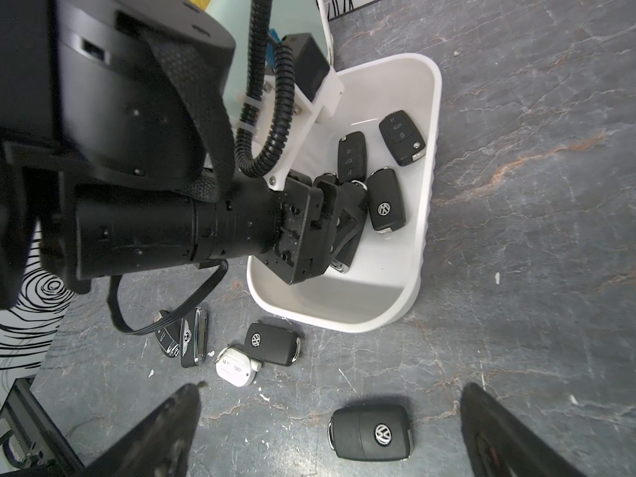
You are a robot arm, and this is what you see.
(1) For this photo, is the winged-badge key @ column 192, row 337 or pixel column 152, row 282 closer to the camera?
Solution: The winged-badge key @ column 192, row 337 is closest.
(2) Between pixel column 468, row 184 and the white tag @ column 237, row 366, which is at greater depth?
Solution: My answer is the white tag @ column 237, row 366.
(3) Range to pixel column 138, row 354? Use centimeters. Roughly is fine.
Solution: 41 centimetres or so.
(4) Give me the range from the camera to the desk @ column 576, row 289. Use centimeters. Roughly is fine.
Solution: I'd say 18 centimetres.
